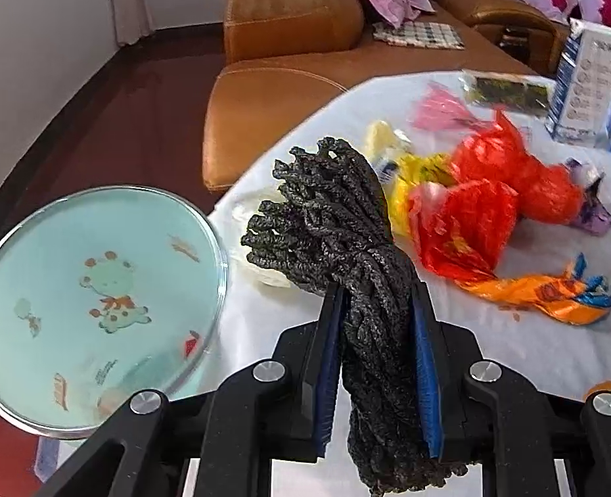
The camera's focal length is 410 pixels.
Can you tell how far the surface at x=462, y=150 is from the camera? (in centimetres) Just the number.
22.5
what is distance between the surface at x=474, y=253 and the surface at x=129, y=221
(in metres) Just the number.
0.284
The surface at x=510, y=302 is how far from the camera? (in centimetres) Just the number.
22.4
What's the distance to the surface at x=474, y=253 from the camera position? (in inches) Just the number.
8.6
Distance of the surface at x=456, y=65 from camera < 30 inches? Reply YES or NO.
NO
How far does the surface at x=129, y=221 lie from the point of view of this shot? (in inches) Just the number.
13.5
